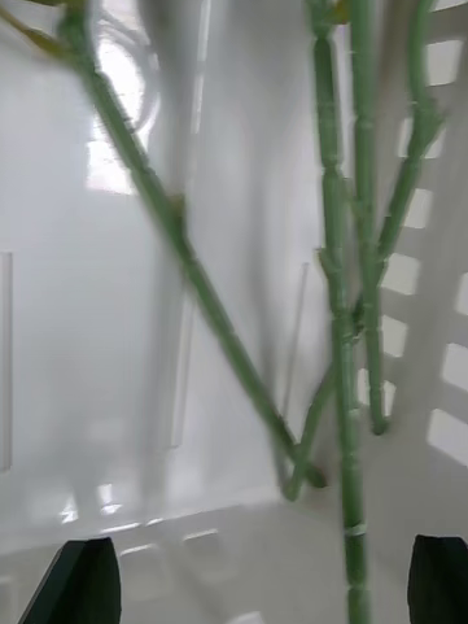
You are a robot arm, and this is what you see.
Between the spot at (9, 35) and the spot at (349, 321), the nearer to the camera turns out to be the spot at (9, 35).
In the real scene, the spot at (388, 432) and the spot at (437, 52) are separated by 14 centimetres, point to point.
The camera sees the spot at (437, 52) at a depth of 17 centimetres.
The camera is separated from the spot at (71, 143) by 15 centimetres.
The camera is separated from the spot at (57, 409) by 17 centimetres.
